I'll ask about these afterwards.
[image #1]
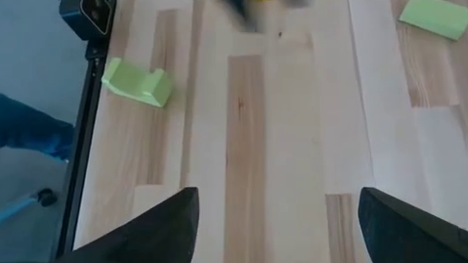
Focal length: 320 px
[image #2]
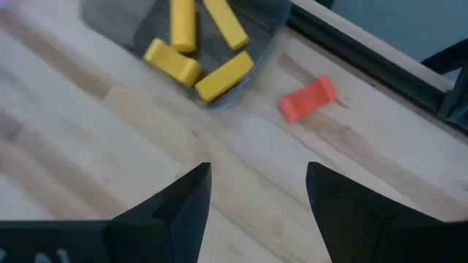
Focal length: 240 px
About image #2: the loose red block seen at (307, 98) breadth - 30 millimeters
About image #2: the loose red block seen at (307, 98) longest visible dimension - 63 millimeters
